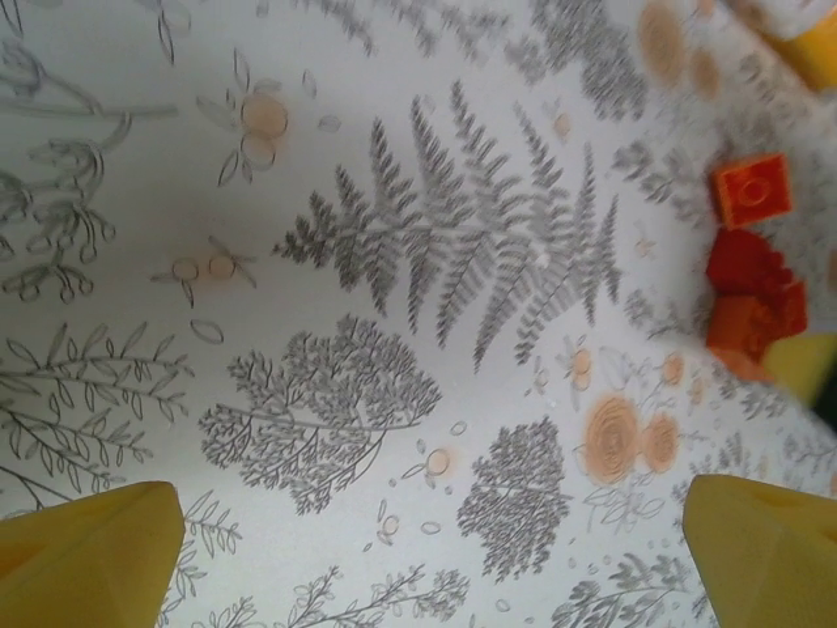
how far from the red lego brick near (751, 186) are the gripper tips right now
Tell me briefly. I estimate 26.6 centimetres.
